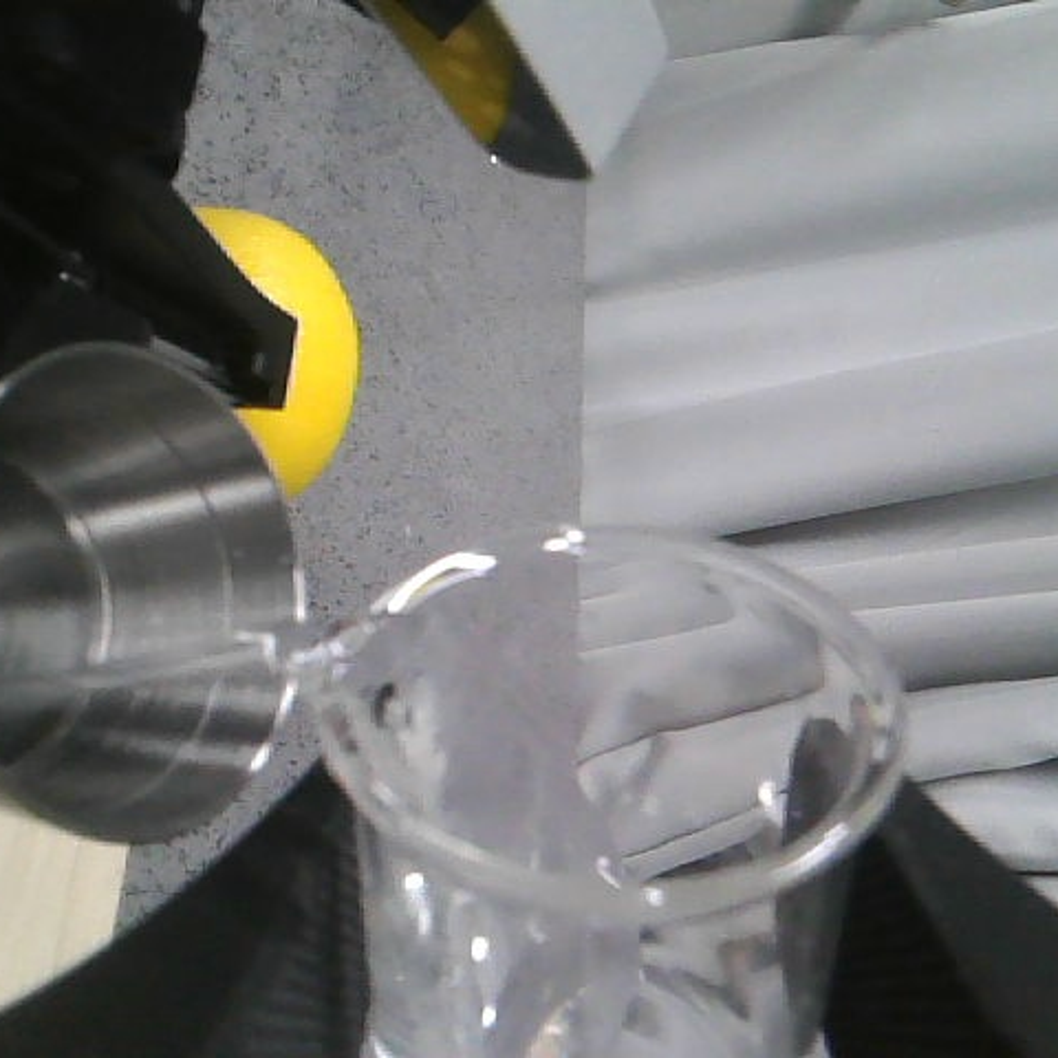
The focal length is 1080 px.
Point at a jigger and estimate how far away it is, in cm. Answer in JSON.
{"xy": [111, 585], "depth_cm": 12.6}
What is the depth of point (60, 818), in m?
0.101
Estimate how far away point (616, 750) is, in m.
0.127
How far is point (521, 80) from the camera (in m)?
0.130
